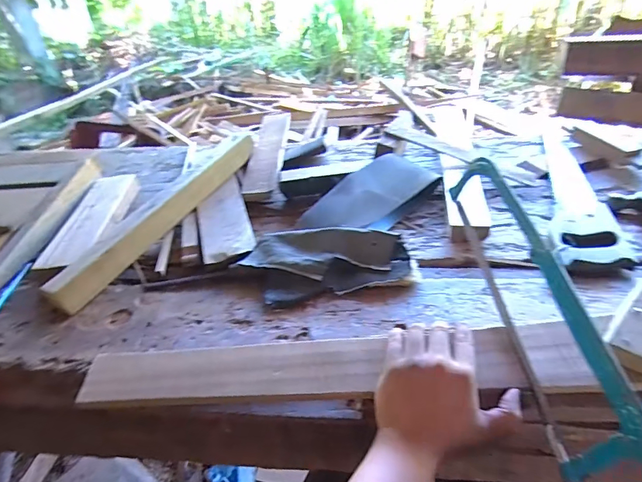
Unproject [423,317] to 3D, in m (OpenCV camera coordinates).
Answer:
(0.128, 0.096, 0.515)

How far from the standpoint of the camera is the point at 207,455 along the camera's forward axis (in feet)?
1.633

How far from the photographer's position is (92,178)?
2.664 ft

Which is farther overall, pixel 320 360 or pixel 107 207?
pixel 107 207

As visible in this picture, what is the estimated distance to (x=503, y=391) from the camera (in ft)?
1.320

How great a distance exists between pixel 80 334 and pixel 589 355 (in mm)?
578

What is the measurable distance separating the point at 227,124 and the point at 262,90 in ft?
2.589

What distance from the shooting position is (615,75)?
1.621 meters

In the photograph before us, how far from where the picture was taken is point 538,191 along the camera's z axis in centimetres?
73.2

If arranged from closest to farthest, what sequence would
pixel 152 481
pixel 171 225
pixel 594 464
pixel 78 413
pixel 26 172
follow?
1. pixel 594 464
2. pixel 78 413
3. pixel 171 225
4. pixel 152 481
5. pixel 26 172

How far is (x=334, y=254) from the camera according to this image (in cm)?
58.9

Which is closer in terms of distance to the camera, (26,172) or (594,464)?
(594,464)

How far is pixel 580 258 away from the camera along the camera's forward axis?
55.1 cm

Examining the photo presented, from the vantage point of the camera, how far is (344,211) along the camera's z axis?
0.631 metres

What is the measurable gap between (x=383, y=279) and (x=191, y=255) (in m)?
0.296

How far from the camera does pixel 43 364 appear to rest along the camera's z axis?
50.8 cm

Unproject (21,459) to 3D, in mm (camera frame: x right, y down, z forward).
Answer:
(-783, 571, 1076)

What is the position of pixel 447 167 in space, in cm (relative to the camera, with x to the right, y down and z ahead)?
(23.2, -13.5, 75.5)

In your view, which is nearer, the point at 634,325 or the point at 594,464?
the point at 594,464

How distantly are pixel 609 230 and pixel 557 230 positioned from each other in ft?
0.216

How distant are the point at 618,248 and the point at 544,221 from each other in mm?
102

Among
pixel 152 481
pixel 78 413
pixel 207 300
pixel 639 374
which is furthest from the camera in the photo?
pixel 152 481

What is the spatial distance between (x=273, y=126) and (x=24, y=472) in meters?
1.096
